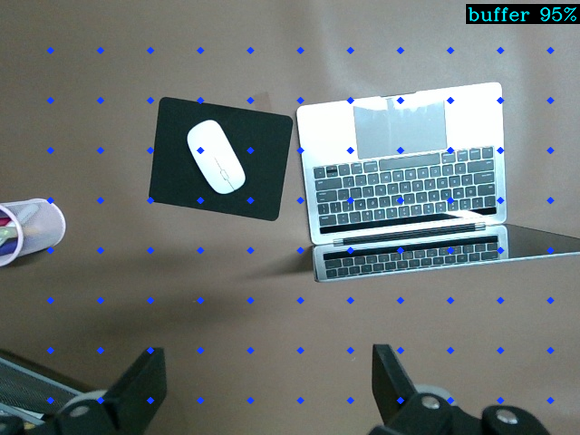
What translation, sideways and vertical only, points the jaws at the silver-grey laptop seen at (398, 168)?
Right by 16.9 centimetres, up by 11.0 centimetres.

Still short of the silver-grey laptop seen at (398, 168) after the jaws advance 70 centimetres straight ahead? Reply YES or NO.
NO.

